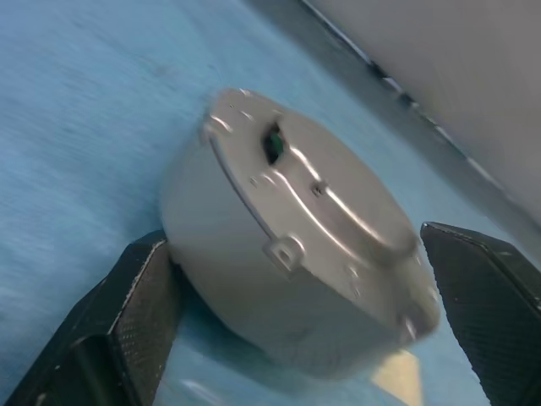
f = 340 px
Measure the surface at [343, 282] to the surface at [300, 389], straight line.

The distance of the surface at [343, 282] from the surface at [300, 389] is about 2.1 inches.

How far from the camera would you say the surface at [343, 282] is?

In camera coordinates, the surface at [343, 282] has a depth of 3.0 inches.

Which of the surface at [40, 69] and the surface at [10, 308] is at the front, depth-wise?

When the surface at [40, 69] and the surface at [10, 308] are compared by distance to the camera, the closer is the surface at [10, 308].

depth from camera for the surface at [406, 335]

Relative to the camera, the surface at [406, 335] sits at a depth of 3.2 inches.

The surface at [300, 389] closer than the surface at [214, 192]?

No

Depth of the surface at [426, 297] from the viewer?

From the viewpoint of this photo, the surface at [426, 297] is 3.6 inches away.

